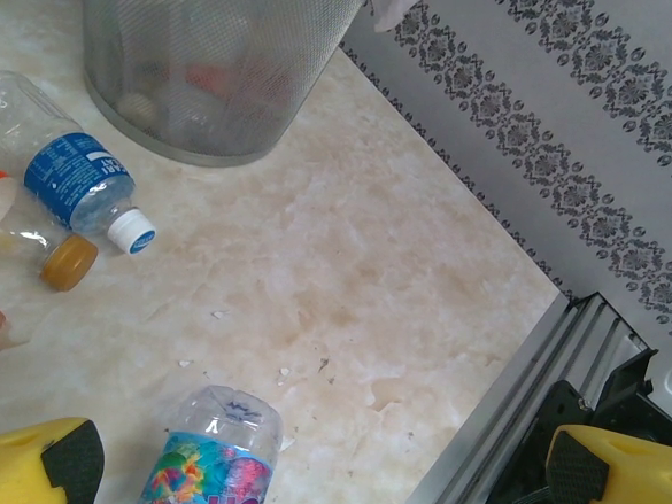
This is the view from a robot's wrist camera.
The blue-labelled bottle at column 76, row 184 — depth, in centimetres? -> 31.7 centimeters.
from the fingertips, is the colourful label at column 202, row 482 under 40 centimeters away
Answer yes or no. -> Yes.
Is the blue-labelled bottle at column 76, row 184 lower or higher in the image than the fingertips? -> Higher.
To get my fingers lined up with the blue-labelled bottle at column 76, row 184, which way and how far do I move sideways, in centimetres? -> Left 17.5 centimeters.
